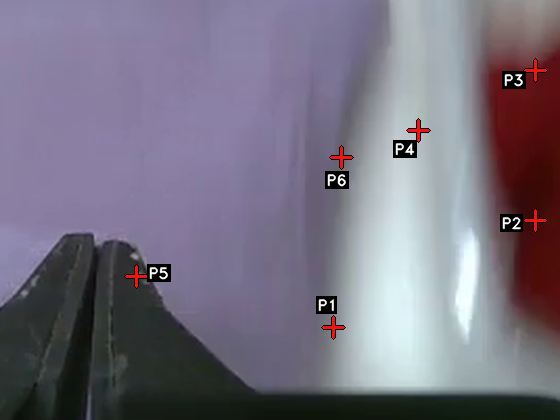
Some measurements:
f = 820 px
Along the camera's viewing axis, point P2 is 0.379 metres out.
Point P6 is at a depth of 0.448 metres.
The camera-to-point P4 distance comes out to 0.450 metres.
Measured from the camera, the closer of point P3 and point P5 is point P5.
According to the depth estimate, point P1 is 0.419 metres from the camera.
